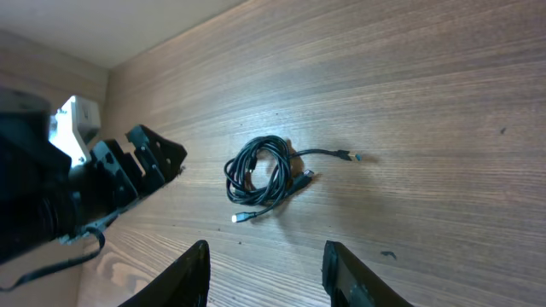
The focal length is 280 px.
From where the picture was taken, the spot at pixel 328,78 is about 0.423 meters away.
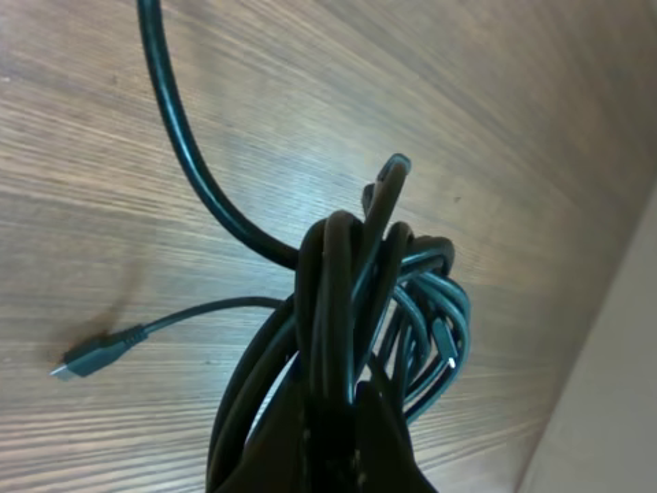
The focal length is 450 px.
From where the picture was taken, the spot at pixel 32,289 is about 0.229 meters away.
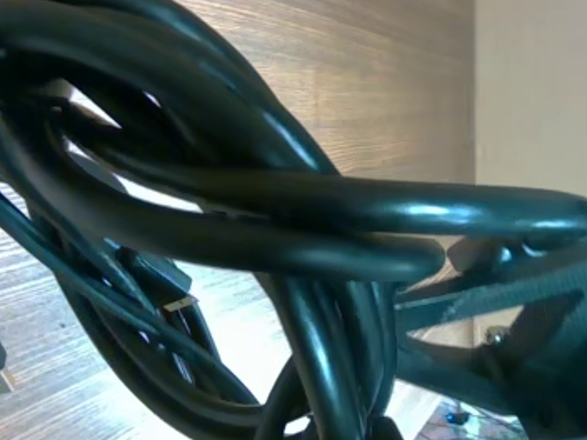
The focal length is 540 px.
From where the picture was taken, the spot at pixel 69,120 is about 0.081 meters away.
